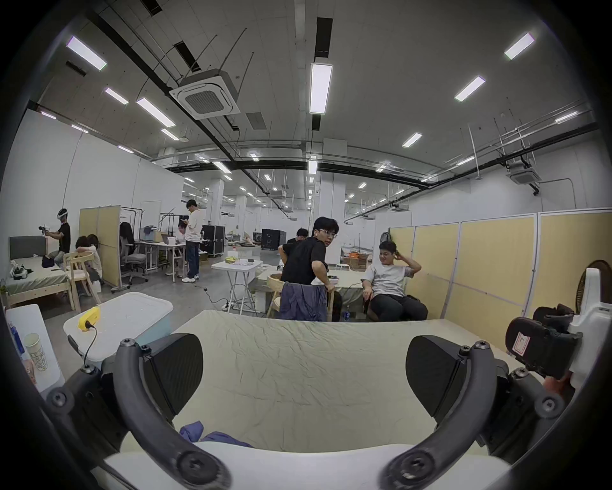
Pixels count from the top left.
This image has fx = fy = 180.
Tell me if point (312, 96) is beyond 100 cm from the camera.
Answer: Yep.
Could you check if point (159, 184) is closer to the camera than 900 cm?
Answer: Yep.
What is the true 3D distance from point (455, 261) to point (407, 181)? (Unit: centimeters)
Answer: 586 cm.
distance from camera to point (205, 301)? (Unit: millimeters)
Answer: 2422 mm.
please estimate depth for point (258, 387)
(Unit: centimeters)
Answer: 56 cm.
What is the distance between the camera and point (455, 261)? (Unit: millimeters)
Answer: 1561 mm.
